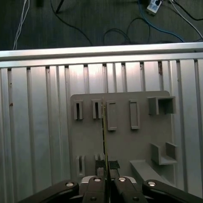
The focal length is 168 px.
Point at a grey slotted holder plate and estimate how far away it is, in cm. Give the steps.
Location: (122, 144)
Edge pixels: (69, 133), (171, 135)
Size in the image = √((171 − 69)² + (135 − 133)²) = 102 px
Physical size ≈ 21.4 cm
Distance = focal length × physical size ÷ size in the image = 168 × 21.4 ÷ 102 = 35.2 cm
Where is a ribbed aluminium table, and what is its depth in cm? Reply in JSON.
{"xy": [24, 127], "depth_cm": 34.5}
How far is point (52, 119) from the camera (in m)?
0.35
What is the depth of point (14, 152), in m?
0.34
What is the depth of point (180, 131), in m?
0.35
